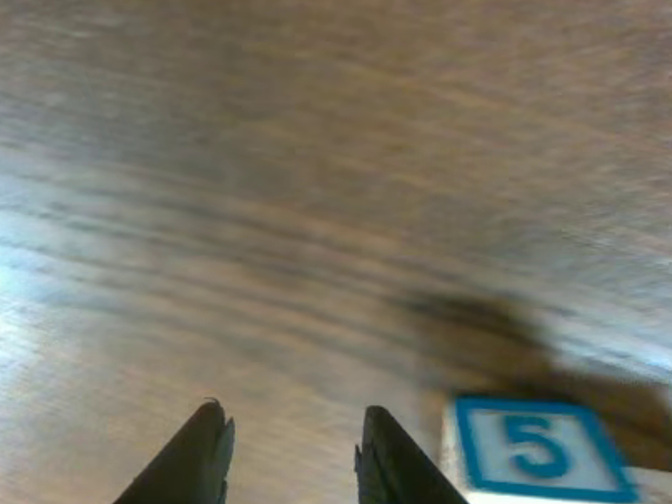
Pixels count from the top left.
- What distance separates pixel x=310, y=119 from the camera?
- 111 millimetres
- What's the camera's distance to pixel x=72, y=481?
- 143 millimetres
- Say the depth of pixel x=662, y=433.
- 126 millimetres
